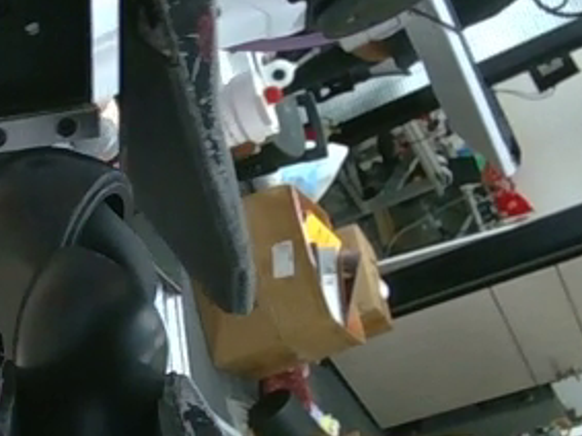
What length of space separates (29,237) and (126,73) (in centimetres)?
9.1

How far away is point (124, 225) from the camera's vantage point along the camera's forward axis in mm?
138

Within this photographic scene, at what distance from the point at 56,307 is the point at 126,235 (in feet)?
0.07

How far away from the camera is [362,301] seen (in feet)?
12.64

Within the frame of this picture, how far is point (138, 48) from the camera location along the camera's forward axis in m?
0.20

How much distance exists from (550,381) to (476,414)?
41.9 cm

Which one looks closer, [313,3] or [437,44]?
[313,3]

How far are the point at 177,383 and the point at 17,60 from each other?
12.9cm

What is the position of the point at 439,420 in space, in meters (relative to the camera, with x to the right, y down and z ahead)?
(0.789, 1.133, 5.183)

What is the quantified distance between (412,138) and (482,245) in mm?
1860

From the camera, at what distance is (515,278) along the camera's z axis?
4.74 m

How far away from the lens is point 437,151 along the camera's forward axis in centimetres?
644.0

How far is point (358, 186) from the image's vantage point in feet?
21.16

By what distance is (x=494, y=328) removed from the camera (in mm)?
4876

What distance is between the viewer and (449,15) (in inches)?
41.45

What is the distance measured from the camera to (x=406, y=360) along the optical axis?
16.441 feet

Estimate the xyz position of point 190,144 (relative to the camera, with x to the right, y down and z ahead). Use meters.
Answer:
(-0.022, -0.015, 0.188)

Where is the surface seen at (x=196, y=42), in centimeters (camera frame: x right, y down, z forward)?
(-2.1, -3.7, 19.3)

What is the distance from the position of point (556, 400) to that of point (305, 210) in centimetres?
224.8
